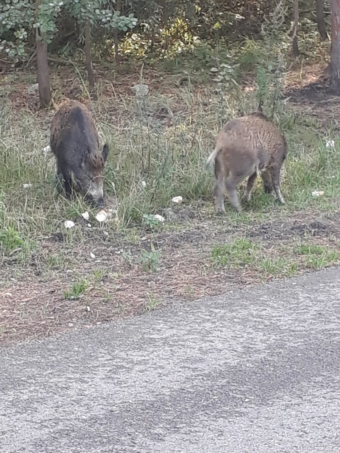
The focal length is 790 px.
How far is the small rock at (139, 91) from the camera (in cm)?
1185.9
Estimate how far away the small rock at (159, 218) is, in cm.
771.1
